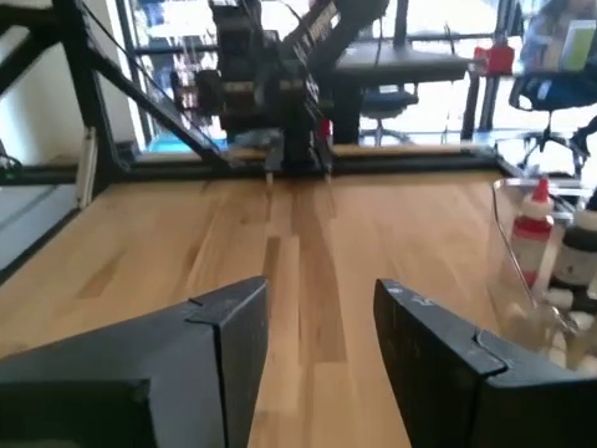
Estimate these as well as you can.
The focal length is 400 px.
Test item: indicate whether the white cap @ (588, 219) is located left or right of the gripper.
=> right
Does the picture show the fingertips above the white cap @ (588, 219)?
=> no
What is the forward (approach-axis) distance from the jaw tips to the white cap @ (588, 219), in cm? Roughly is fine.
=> 25 cm
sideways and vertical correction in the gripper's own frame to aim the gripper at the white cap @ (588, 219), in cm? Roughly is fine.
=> 26 cm right and 7 cm down
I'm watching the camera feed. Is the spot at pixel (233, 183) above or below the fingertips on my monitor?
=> above
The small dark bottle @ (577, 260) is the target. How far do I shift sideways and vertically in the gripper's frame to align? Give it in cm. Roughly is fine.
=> 26 cm right and 11 cm down
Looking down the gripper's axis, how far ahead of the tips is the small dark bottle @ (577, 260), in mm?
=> 249 mm
